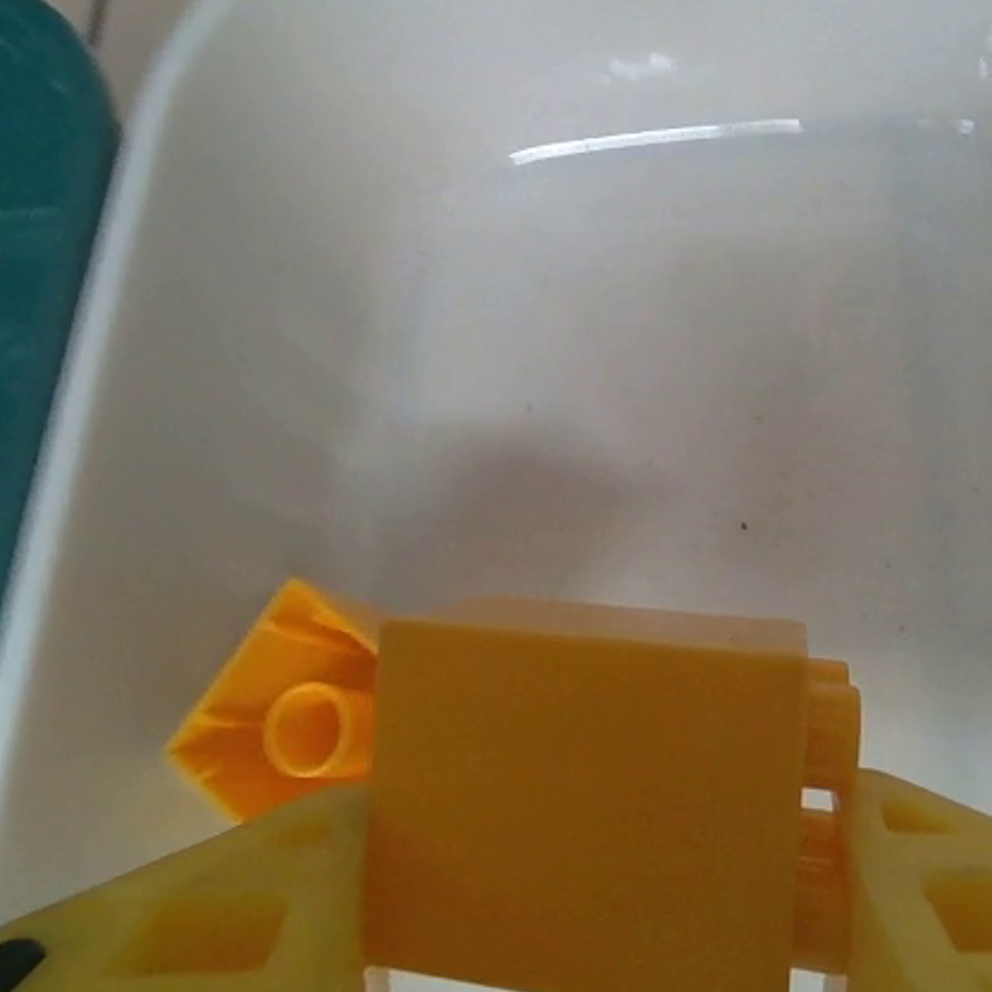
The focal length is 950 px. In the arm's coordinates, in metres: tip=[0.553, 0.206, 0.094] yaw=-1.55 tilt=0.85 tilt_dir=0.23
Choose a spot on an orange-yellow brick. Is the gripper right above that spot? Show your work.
Orange-yellow brick: pixel (592, 826)
Going straight down, the gripper lands at: (599, 839)
Gap right in the picture ≈ 0.003 m
Gap up in the picture ≈ 0.001 m
Picture right, in the arm's axes = (cos(yaw), sin(yaw)) = (cos(-1.55), sin(-1.55)) = (0.021, -1.000)
Picture up, in the arm's axes = (-sin(yaw), cos(yaw)) = (1.000, 0.021)
Move = gap right × picture right + gap up × picture up = 0.003 × (0.021, -1.000) + 0.001 × (1.000, 0.021) = (0.001, -0.003) m
Goal = tip + move = (0.553, 0.206) + (0.001, -0.003) = (0.554, 0.203) m
Length of the move = √(0.001² + (-0.003)²) = 0.003 m
Lined up (within 0.02 m)? 0.003 < 0.02, so yes
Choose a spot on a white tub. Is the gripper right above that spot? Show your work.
White tub: pixel (771, 339)
Going straight down, the gripper lands at: (599, 839)
Gap right in the picture ≈ 0.020 m
Gap up in the picture ≈ 0.088 m
Picture right, in the arm's axes = (cos(yaw), sin(yaw)) = (cos(-1.55), sin(-1.55)) = (0.021, -1.000)
Picture up, in the arm's axes = (-sin(yaw), cos(yaw)) = (1.000, 0.021)
Move = gap right × picture right + gap up × picture up = 0.020 × (0.021, -1.000) + 0.088 × (1.000, 0.021) = (0.088, -0.018) m
Goal = tip + move = (0.553, 0.206) + (0.088, -0.018) = (0.641, 0.188) m
Length of the move = √(0.088² + (-0.018)²) = 0.090 m
Lined up (within 0.02 m)? 0.090 ≥ 0.02, so no
